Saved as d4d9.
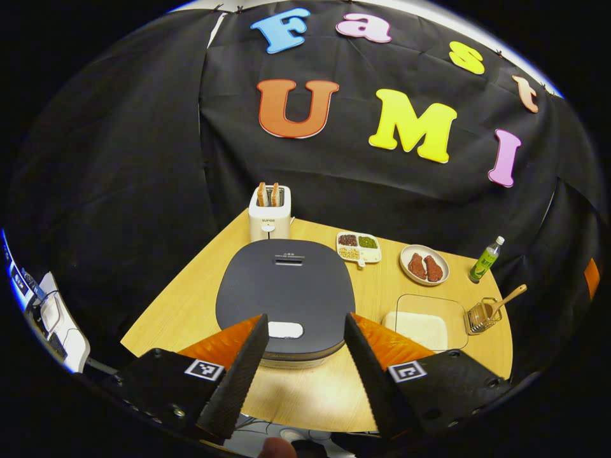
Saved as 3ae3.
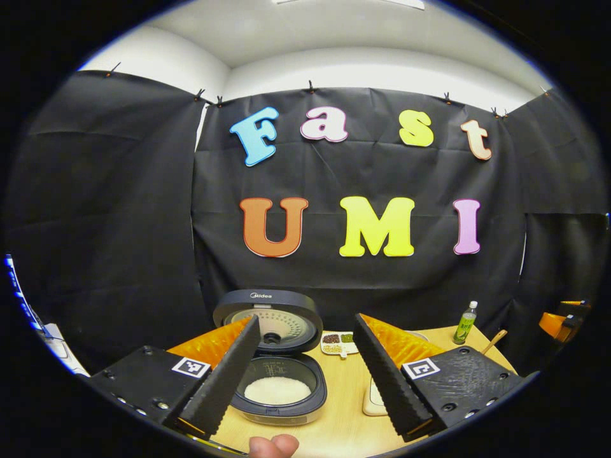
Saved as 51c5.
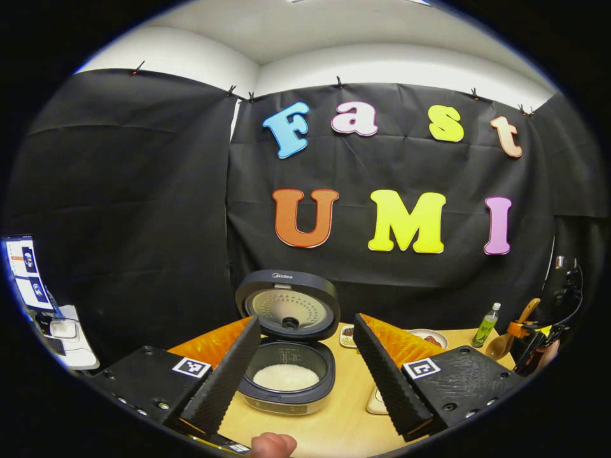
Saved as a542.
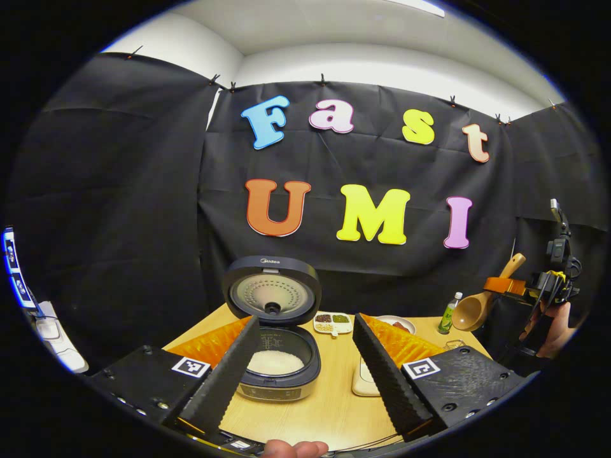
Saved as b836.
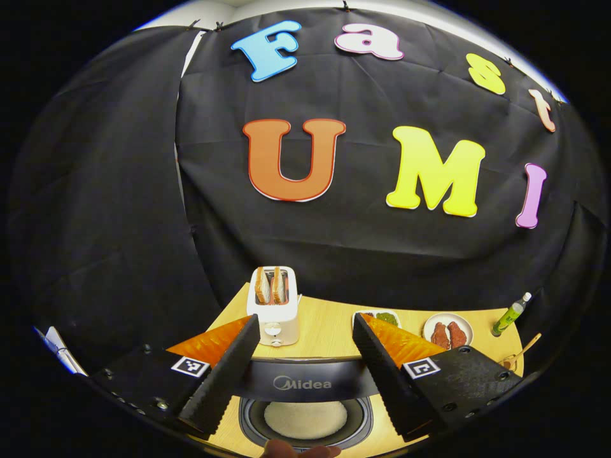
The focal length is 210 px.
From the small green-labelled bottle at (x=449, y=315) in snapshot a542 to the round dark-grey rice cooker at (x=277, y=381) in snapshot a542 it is 677 mm.
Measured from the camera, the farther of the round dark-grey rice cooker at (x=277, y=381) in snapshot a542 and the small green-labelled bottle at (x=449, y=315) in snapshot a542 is the small green-labelled bottle.
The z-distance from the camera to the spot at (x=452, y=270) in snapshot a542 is 799 mm.
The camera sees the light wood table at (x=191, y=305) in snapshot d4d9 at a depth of 438 mm.
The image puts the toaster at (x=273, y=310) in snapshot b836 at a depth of 412 mm.
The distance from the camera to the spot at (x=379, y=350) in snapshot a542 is 86 mm.
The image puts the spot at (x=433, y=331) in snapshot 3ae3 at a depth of 638 mm.
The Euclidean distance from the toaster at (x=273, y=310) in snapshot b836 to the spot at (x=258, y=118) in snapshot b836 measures 655 mm.
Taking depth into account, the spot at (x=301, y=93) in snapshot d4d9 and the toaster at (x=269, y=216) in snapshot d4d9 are 586 mm apart.
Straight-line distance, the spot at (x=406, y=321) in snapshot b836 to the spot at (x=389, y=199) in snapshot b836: 446 mm.
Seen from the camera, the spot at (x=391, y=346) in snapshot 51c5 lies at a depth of 89 mm.
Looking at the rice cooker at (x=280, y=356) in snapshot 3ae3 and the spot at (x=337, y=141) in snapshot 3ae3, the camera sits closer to the rice cooker at (x=280, y=356) in snapshot 3ae3.
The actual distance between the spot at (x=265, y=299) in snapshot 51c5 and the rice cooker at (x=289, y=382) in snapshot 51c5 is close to 261 mm.
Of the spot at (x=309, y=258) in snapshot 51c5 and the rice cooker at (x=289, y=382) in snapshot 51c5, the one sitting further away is the spot at (x=309, y=258) in snapshot 51c5.
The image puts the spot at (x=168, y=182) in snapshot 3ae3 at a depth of 818 mm.
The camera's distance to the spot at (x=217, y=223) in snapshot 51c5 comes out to 1041 mm.
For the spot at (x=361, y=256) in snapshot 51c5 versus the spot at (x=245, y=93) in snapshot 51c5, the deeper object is the spot at (x=245, y=93) in snapshot 51c5.
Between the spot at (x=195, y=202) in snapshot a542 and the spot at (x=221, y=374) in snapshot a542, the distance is 1119 mm.
